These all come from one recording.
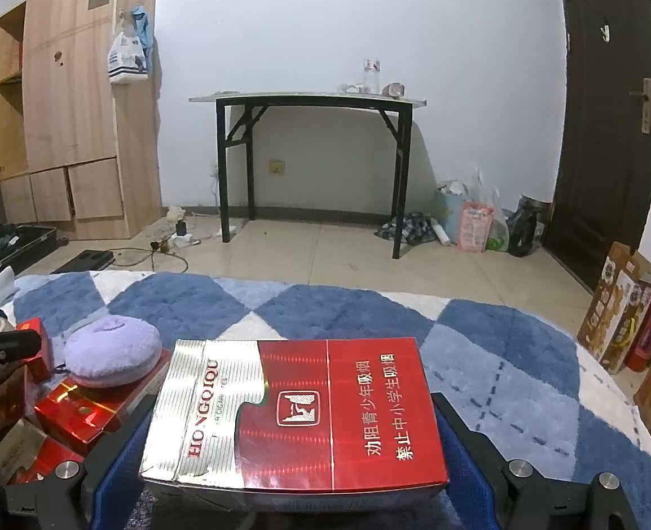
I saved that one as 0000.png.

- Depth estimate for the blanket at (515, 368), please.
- approx. 0.22 meters
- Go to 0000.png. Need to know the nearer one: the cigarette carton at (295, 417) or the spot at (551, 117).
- the cigarette carton at (295, 417)
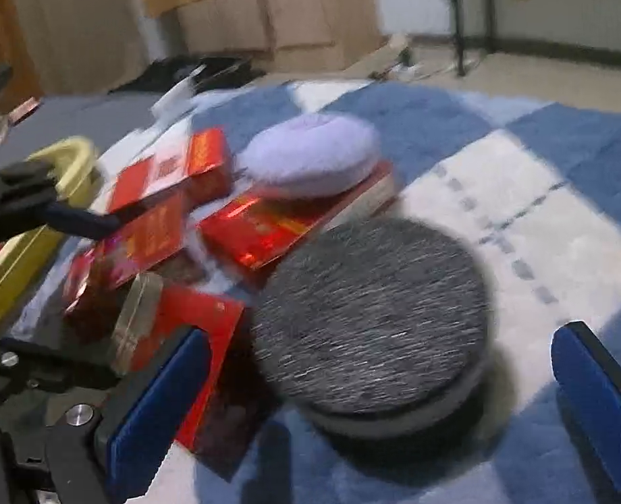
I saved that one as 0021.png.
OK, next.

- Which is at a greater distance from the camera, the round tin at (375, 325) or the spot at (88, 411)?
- the round tin at (375, 325)
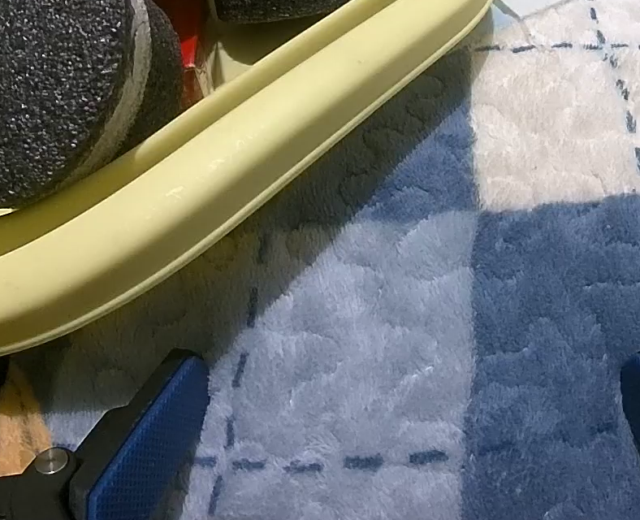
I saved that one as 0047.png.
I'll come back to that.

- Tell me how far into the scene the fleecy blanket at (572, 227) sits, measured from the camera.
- approx. 0.12 meters
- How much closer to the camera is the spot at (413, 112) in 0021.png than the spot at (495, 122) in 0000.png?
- 1.37 meters
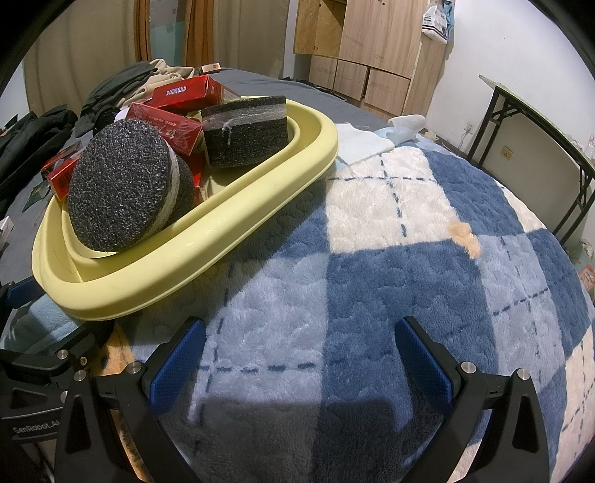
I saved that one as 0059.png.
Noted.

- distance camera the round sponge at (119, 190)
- approx. 0.08 meters
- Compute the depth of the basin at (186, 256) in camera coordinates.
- approx. 0.09 meters
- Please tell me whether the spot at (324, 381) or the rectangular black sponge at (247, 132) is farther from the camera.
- the rectangular black sponge at (247, 132)
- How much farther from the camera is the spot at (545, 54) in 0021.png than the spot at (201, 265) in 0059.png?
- 1.36 meters
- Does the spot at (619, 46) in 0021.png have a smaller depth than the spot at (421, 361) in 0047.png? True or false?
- false
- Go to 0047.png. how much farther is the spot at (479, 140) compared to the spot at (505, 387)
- approx. 0.04 meters
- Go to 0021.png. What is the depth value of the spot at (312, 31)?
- approx. 1.66 meters
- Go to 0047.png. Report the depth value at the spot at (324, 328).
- approx. 0.12 meters
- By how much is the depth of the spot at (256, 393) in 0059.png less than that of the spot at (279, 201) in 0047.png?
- 0.05 meters
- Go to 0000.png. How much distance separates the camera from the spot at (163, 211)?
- approx. 1.96 meters
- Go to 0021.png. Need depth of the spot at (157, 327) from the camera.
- approx. 0.16 meters
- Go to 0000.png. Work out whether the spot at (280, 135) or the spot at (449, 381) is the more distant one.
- the spot at (280, 135)
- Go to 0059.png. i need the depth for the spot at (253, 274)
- approx. 0.12 meters
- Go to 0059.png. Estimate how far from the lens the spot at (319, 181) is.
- approx. 0.17 meters
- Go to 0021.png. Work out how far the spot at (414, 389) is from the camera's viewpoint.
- approx. 0.10 meters
